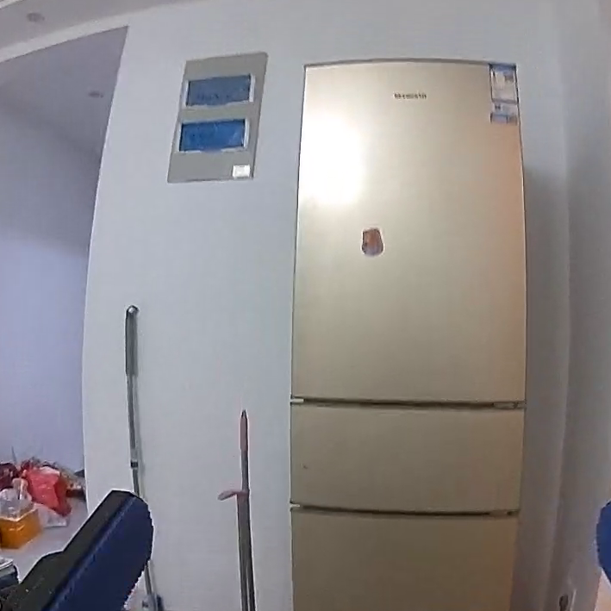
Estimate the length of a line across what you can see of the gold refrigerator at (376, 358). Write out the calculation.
Real size ~ 51.2 cm
Edges: (293, 357), (525, 362)
Apparent size = sqrt((525 - 293)**2 + (362 - 357)**2) = 232 px
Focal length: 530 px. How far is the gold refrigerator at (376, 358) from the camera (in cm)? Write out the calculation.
Distance = focal length * real size / apparent size = 530 * 51.2 / 232 = 117.0 cm
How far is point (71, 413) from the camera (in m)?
3.272
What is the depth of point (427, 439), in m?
1.140
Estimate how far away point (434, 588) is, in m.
1.125
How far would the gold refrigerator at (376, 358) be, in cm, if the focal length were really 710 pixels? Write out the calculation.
Distance = focal length * real size / apparent size = 710 * 51.2 / 232 = 156.7 cm
